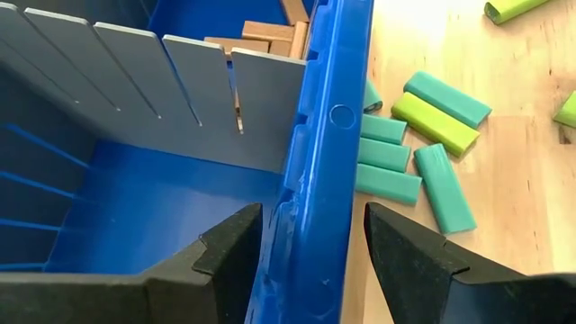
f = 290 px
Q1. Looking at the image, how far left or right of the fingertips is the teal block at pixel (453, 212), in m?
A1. right by 0.121 m

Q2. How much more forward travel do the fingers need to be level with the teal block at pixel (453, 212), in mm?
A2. 110 mm

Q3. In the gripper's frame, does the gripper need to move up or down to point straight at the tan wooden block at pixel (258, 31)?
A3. up

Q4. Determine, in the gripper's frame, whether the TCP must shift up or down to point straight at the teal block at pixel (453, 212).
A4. down

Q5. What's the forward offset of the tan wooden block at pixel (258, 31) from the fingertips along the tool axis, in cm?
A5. 24.5 cm

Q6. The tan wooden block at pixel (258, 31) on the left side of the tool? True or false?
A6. true

